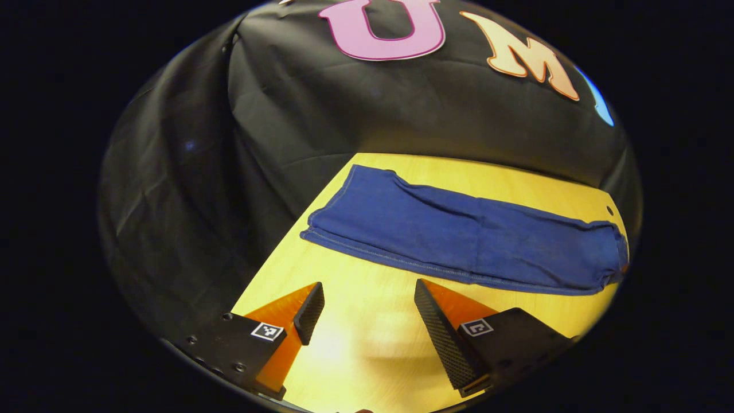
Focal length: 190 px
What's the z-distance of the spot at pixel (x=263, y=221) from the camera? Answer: 0.625m
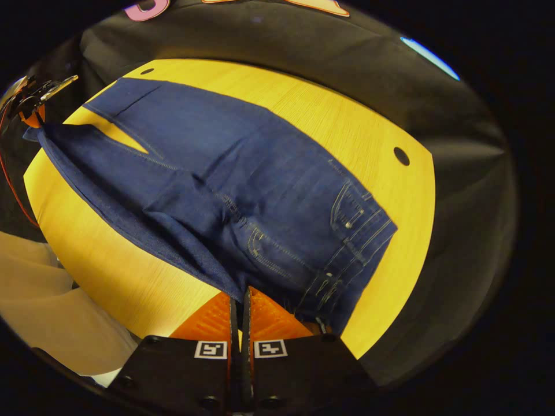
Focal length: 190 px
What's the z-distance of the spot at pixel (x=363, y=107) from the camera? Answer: 0.306m
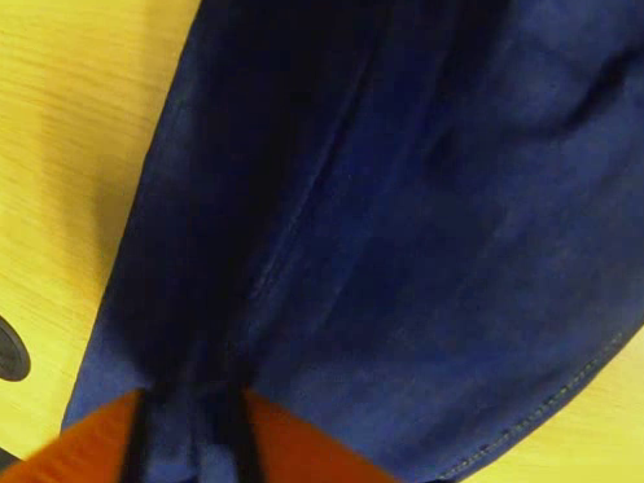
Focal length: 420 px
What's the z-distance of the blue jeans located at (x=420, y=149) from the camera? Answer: 0.093m
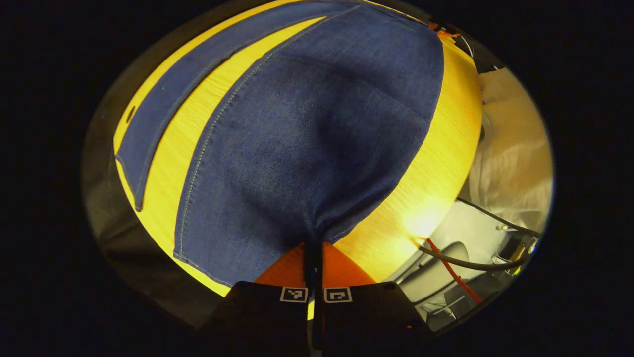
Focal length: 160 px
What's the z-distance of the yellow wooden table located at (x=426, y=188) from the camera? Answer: 0.134m
